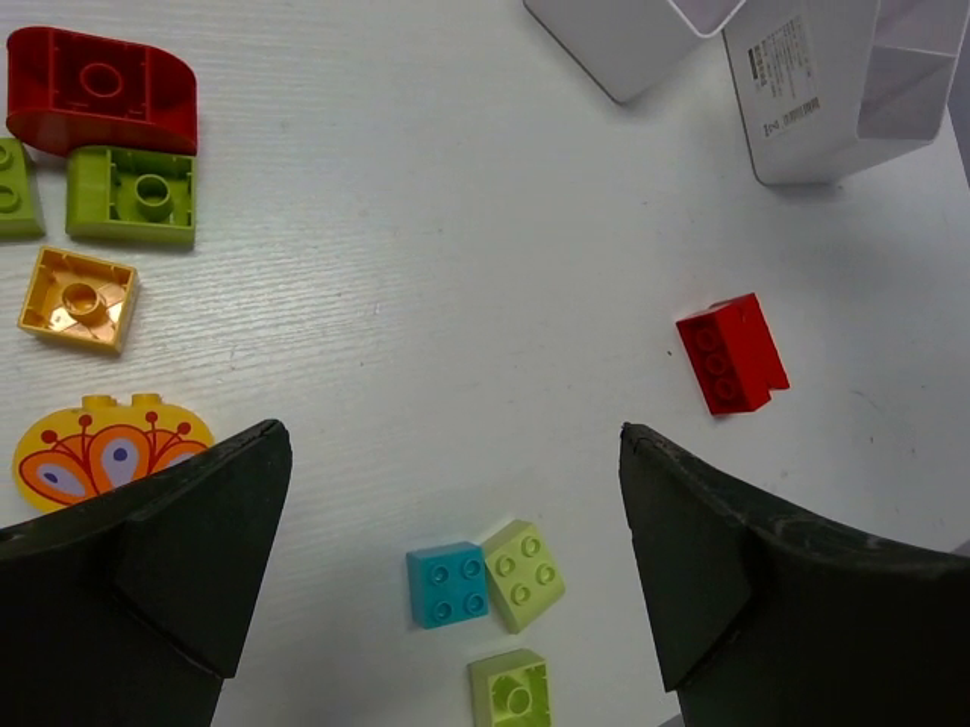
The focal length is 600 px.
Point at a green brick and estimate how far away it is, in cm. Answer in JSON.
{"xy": [132, 196], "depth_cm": 24.2}
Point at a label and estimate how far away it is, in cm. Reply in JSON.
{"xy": [782, 71], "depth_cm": 38.9}
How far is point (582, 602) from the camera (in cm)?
32.0
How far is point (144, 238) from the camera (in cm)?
24.5
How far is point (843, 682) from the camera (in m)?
0.062
